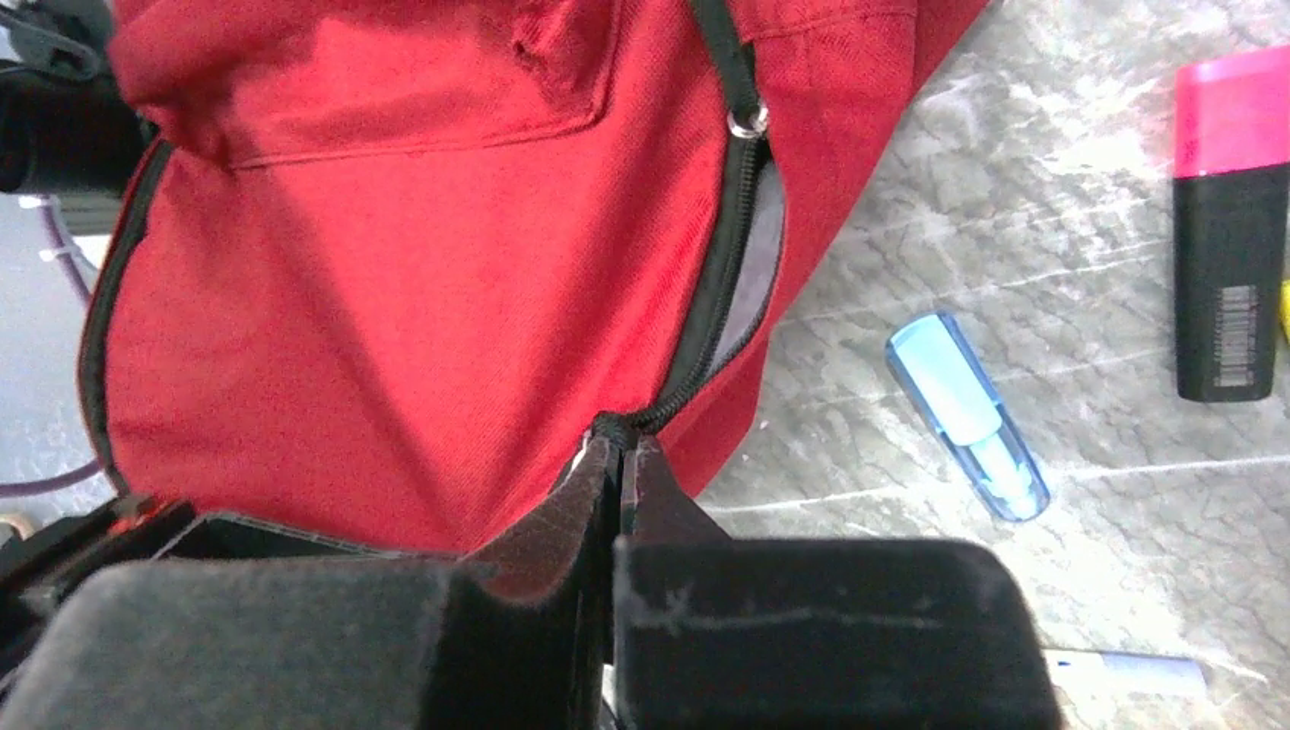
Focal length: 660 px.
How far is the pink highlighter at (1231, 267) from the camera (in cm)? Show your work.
Physical size: about 10.4 cm
Endpoints: (1231, 57), (1231, 402)
Size in the image = 402 - 57 = 345 px
Distance from the camera = focal length * physical size / size in the image = 660 * 10.4 / 345 = 19.9 cm
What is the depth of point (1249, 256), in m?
0.196
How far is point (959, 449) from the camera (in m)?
0.248
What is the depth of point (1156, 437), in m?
0.229
